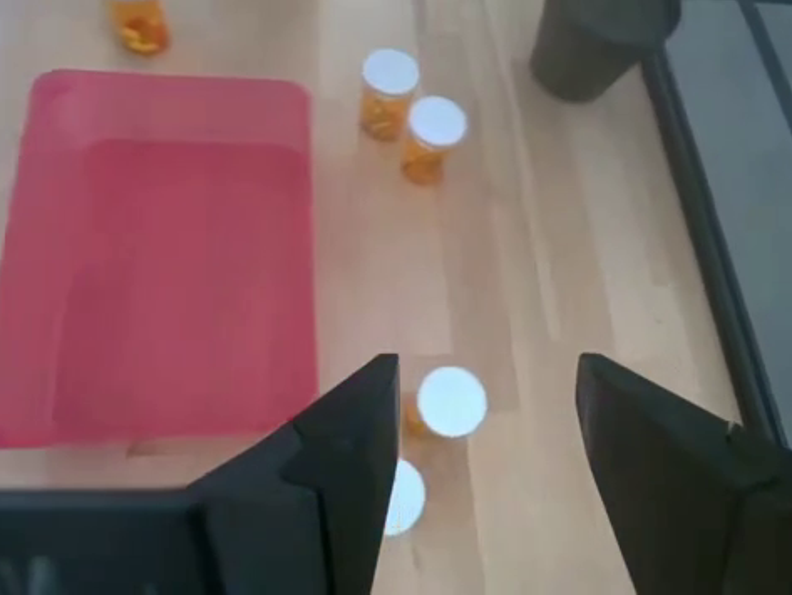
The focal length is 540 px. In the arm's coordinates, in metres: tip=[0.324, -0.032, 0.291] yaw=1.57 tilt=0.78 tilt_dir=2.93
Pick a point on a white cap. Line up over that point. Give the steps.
White cap: at (451, 399)
Going straight down, the gripper lands at: (356, 483)
Error right in the picture ~ 0.053 m
Error up in the picture ~ 0.047 m
Picture right, in the arm's axes = (cos(yaw), sin(yaw)) = (cos(1.57), sin(1.57)) = (0.001, 1.000)
Picture up, in the arm's axes = (-sin(yaw), cos(yaw)) = (-1.000, 0.001)
Move = error right * picture right + error up * picture up = 0.053 * (0.001, 1.000) + 0.047 * (-1.000, 0.001) = (-0.047, 0.053) m
New position = tip + move = (0.324, -0.032) + (-0.047, 0.053) = (0.277, 0.021) m
Length of the move = sqrt((-0.047)**2 + 0.053**2) = 0.071 m
Lined up before the move (within 0.02 m)? 0.071 >= 0.02, so no
